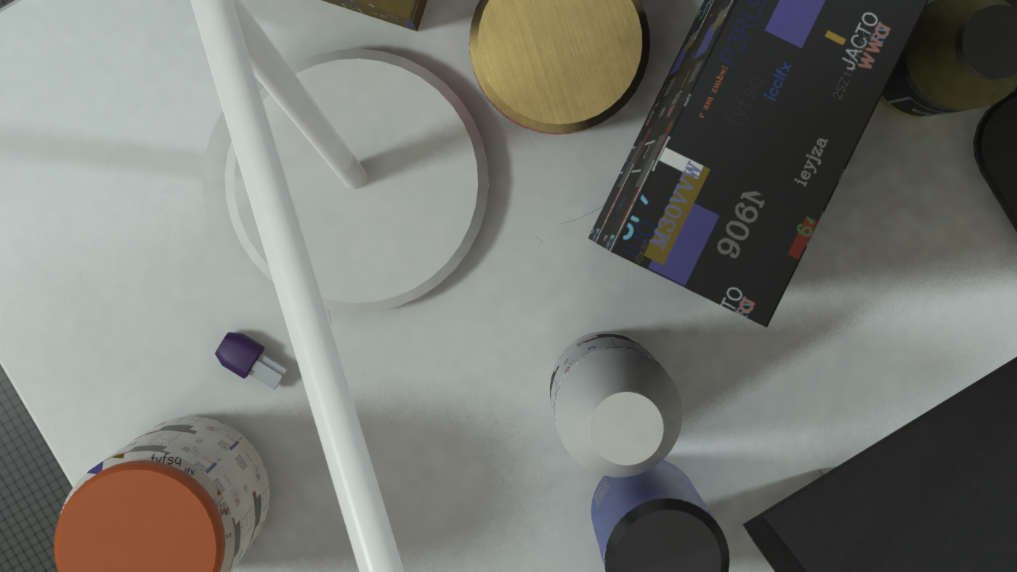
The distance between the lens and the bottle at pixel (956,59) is 801 mm.
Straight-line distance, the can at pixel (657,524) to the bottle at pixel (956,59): 231 mm.
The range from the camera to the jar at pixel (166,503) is 794 mm.
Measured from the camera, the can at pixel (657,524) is 809 mm away.
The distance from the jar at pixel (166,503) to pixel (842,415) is 340 mm.
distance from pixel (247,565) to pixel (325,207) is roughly 182 mm
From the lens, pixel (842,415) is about 942 mm away.
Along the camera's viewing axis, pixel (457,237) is 919 mm out.
